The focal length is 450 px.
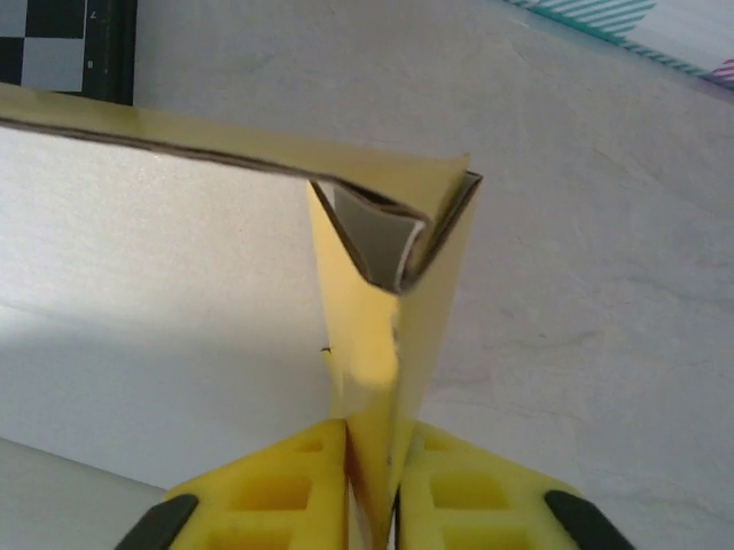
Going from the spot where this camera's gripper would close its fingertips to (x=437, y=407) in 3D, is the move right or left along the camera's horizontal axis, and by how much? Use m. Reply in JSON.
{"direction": "right", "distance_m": 0.057}

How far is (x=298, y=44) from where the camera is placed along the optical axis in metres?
0.382

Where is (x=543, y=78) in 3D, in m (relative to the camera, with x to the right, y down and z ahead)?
(0.160, -0.175, 0.395)

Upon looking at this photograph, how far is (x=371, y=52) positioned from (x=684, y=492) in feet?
1.438

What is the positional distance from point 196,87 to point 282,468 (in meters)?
0.371

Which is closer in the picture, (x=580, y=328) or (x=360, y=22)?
(x=580, y=328)

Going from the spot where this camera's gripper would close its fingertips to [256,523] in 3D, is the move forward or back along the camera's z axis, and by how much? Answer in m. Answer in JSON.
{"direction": "back", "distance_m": 0.034}

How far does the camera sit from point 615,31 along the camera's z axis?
1.348ft

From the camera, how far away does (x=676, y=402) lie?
0.360m

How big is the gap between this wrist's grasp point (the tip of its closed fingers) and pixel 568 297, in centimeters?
32.1

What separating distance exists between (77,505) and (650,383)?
0.397 m

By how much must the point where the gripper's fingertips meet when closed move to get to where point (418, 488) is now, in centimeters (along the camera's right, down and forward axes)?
(0.7, -0.4, -2.8)

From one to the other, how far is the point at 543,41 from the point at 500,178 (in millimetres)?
138

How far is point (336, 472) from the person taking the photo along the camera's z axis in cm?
7.1

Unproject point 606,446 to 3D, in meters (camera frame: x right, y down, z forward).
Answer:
(0.192, 0.133, 0.350)

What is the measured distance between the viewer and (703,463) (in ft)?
1.162

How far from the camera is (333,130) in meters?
0.372

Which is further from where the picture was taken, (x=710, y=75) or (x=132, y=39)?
(x=710, y=75)

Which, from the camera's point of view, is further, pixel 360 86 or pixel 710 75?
pixel 710 75

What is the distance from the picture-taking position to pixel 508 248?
369 mm

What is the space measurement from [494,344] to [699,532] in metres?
0.212

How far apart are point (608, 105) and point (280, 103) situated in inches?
11.31

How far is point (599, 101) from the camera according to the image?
1.299 feet

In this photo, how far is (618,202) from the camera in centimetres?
38.3

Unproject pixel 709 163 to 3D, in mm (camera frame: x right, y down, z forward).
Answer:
(308, -101, 395)
